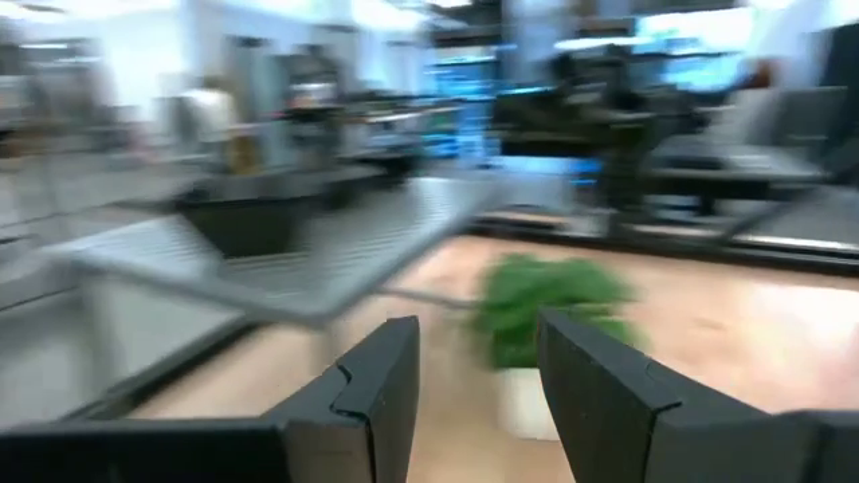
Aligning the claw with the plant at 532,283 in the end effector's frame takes 0.053 meters right and 0.063 meters down.
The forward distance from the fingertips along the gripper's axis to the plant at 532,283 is 0.159 meters.
